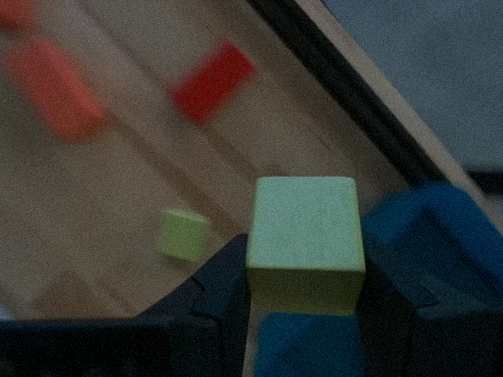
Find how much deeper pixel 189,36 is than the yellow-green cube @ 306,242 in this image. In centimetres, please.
17.7 cm
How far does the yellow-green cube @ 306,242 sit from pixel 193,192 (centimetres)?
19.1 cm
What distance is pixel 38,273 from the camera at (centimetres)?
25.3 cm
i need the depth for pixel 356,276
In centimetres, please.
8.0 cm
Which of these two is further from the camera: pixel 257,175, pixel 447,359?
pixel 257,175
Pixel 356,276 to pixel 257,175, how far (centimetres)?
19.3 cm
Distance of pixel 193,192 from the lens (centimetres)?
26.4 cm
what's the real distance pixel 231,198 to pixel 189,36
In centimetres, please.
12.8 cm
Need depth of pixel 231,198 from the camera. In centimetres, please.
26.7 cm
